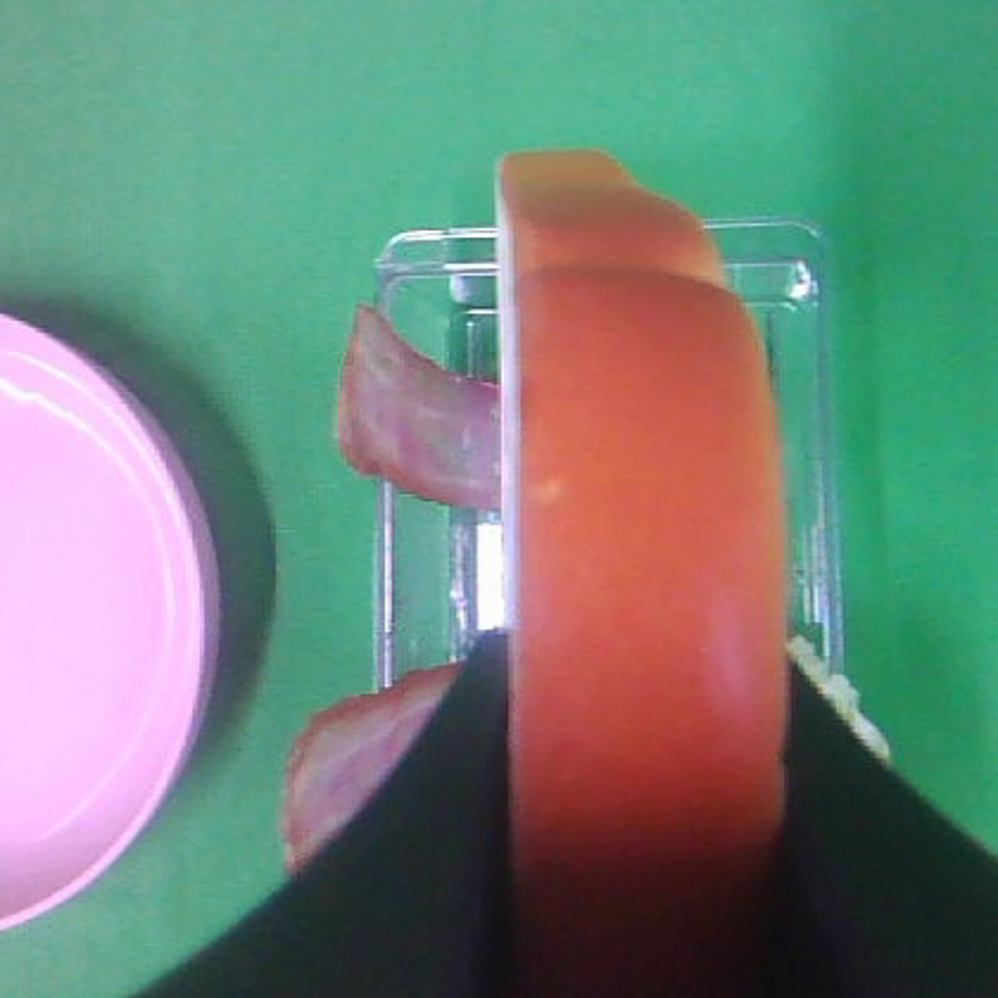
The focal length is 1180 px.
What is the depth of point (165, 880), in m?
0.406
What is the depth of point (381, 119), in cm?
40.8
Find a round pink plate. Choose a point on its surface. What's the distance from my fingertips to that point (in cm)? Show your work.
Where the fingertips would meet: pixel (600, 710), depth ~ 12.0 cm
Round pink plate: pixel (24, 554), depth ~ 39.6 cm
Ahead = object depth - fingertip depth = 39.6 - 12.0 = 27.6 cm
Right of the fingertips ~ -19.0 cm
Down from the fingertips ~ 1.9 cm
Distance = sqrt(ahead**2 + right**2 + down**2) = sqrt(27.6**2 + (-19.0)**2 + 1.9**2) = 33.6 cm
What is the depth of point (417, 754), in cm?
9.2
